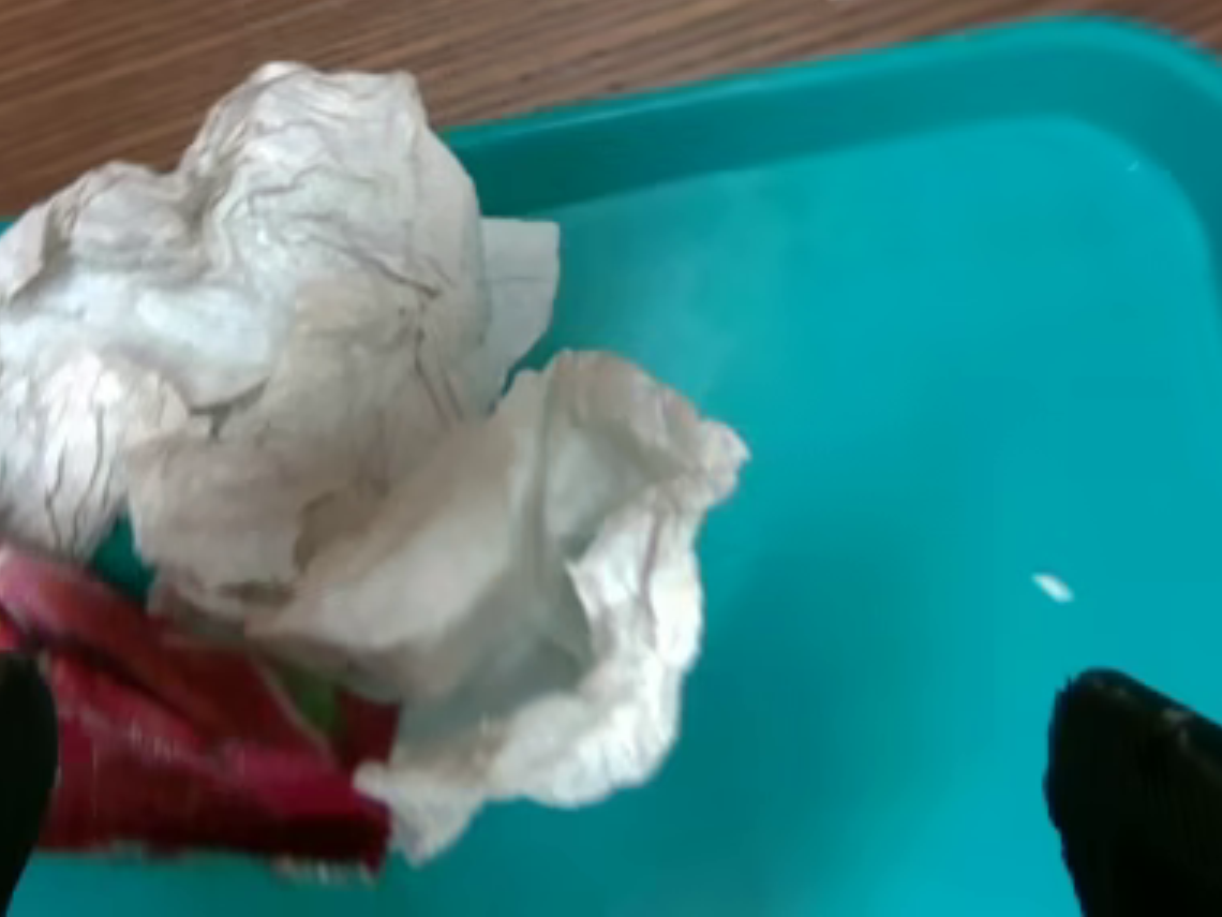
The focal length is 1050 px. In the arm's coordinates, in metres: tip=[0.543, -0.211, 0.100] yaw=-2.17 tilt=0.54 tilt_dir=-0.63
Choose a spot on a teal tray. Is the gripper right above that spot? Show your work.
Teal tray: pixel (963, 252)
Spot straight below the gripper: (542, 613)
Offset right in the image ~ 0.080 m
Offset up in the image ~ 0.061 m
Image right, in the arm's axes = (cos(yaw), sin(yaw)) = (cos(-2.17), sin(-2.17)) = (-0.564, -0.826)
Image up, in the arm's axes = (-sin(yaw), cos(yaw)) = (0.826, -0.564)
Move = offset right * image right + offset up * image up = 0.080 * (-0.564, -0.826) + 0.061 * (0.826, -0.564) = (0.005, -0.100) m
New position = tip + move = (0.543, -0.211) + (0.005, -0.100) = (0.548, -0.311) m
Distance to move = sqrt(0.005**2 + (-0.100)**2) = 0.100 m
Lined up (within 0.02 m)? 0.100 >= 0.02, so no
